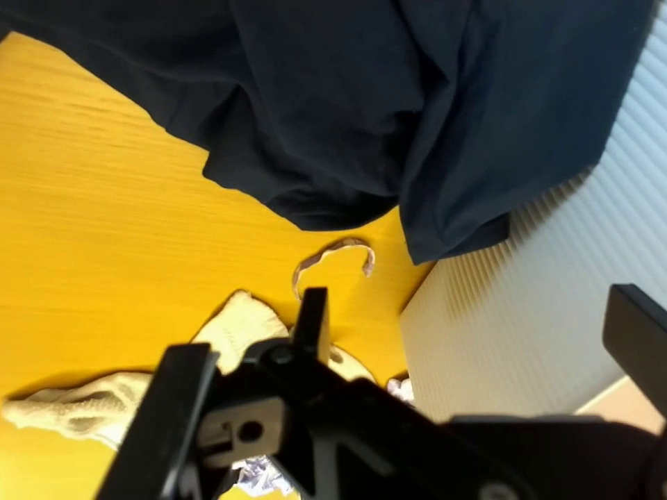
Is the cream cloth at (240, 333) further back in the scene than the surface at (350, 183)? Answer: yes
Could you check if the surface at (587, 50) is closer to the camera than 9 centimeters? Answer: no
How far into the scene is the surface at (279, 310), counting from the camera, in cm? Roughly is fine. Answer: roughly 41 centimeters
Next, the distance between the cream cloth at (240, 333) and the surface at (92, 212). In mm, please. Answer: roughly 147 millimeters
